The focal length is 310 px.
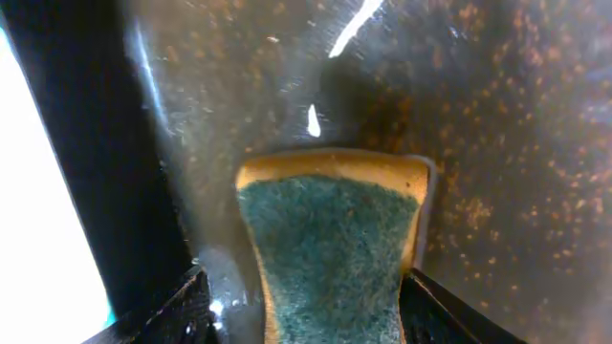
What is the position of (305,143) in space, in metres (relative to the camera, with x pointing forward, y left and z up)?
(0.103, -0.001, 0.009)

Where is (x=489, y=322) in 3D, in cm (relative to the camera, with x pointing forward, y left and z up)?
(6.1, -3.7, -3.0)

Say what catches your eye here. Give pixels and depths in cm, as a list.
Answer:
- black tray (497,143): 9.3 cm

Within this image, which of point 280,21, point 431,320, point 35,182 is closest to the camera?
point 431,320

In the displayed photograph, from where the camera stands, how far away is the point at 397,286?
0.088 m

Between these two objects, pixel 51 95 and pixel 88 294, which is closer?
pixel 51 95

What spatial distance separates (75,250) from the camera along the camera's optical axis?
0.431 ft

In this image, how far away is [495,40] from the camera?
0.086 m

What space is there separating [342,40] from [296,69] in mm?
16

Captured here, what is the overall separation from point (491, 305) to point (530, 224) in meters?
0.031

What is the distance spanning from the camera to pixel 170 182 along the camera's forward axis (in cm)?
11.1

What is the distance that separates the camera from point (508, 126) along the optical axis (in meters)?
0.091

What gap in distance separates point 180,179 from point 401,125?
0.078m

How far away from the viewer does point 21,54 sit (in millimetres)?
71

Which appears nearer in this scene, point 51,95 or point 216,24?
point 51,95

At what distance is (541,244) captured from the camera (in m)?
0.098

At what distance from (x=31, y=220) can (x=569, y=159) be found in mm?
201

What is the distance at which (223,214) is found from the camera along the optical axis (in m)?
0.115
